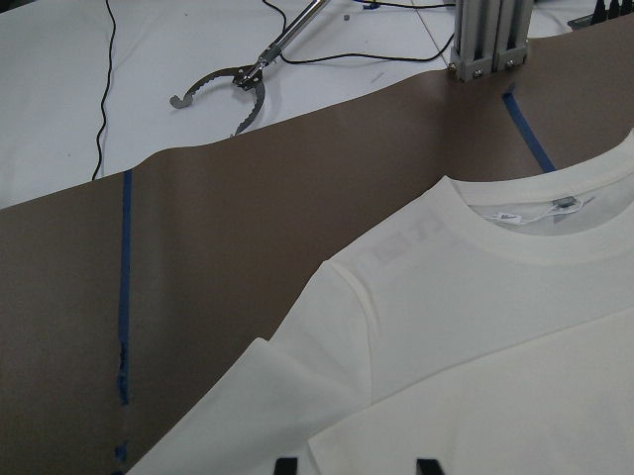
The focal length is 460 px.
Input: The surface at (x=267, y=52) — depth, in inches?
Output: 26.8 inches.
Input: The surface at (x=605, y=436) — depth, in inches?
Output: 11.5 inches.
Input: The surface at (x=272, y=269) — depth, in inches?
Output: 16.0 inches.
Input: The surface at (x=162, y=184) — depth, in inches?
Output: 19.2 inches.
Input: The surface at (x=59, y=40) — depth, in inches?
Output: 34.8 inches.
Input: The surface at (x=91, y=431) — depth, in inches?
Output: 14.5 inches.
